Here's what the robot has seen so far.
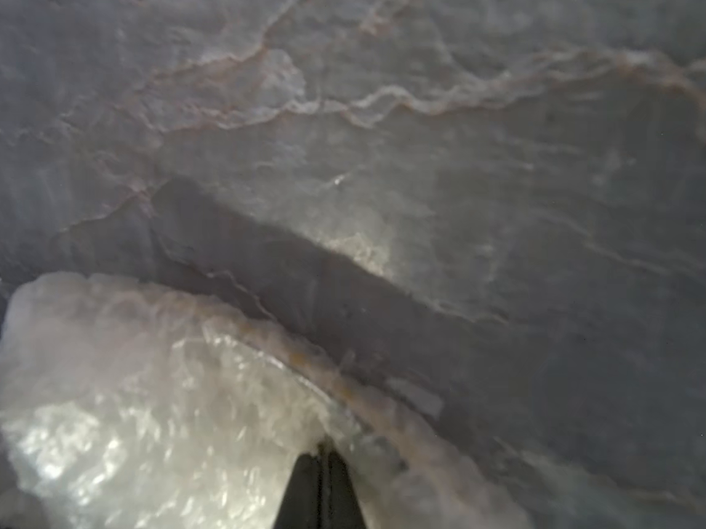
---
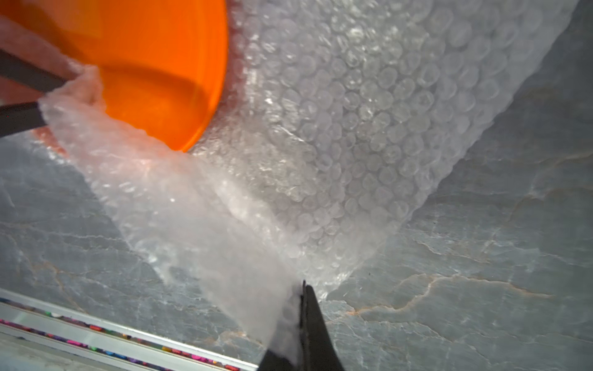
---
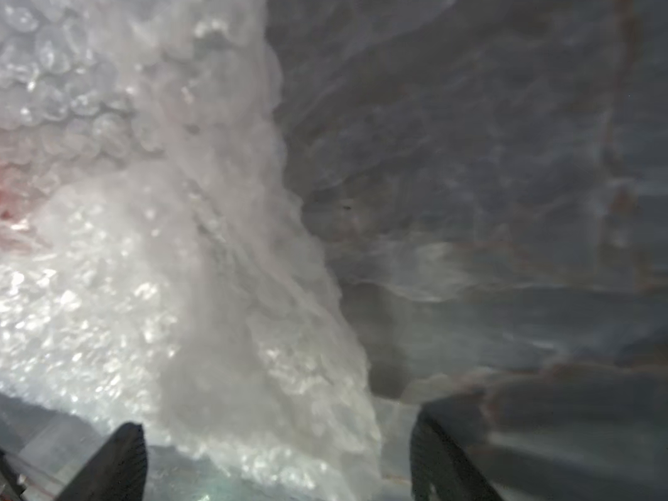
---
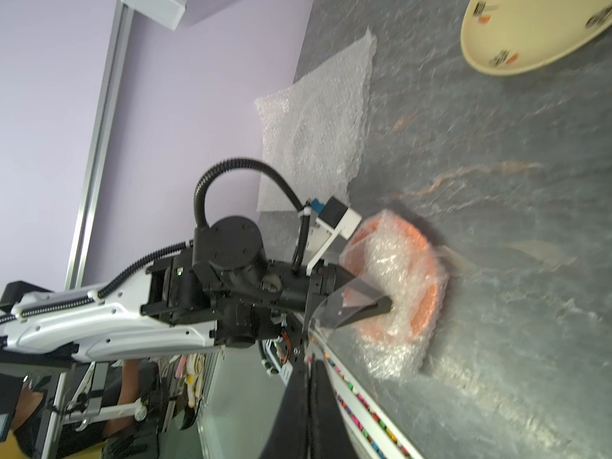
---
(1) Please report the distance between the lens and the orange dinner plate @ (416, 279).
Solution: I'd estimate 12 in.
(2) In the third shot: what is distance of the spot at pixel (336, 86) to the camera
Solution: It's 3 in away.
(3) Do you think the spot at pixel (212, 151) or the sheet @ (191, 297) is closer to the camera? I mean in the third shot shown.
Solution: Closer: the spot at pixel (212, 151)
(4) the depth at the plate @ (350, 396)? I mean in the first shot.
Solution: Around 4 in.
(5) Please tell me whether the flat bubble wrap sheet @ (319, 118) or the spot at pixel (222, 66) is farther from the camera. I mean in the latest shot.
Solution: My answer is the spot at pixel (222, 66).
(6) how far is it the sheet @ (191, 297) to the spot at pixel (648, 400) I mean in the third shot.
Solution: Around 4 in.
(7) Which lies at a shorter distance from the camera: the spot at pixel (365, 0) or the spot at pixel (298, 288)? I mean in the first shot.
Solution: The spot at pixel (365, 0) is the nearer one.
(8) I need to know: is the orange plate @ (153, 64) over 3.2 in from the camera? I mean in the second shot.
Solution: Yes
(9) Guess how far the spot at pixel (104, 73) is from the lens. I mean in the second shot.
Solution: Depth: 5 in.
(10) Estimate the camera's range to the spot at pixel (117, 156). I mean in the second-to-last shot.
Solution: It's roughly 3 in from the lens.
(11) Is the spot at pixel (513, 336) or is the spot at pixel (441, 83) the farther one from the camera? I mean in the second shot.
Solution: The spot at pixel (513, 336) is the more distant one.
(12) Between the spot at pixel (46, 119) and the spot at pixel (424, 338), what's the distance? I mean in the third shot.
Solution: Looks like 4 in.
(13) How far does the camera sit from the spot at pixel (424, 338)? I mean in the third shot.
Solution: Maybe 3 in.
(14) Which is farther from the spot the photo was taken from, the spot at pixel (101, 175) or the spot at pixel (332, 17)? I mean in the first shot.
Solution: The spot at pixel (101, 175), by depth.
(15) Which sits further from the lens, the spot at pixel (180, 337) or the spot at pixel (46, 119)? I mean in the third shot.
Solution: My answer is the spot at pixel (180, 337).
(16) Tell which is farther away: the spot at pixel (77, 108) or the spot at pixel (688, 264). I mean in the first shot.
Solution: The spot at pixel (77, 108) is more distant.
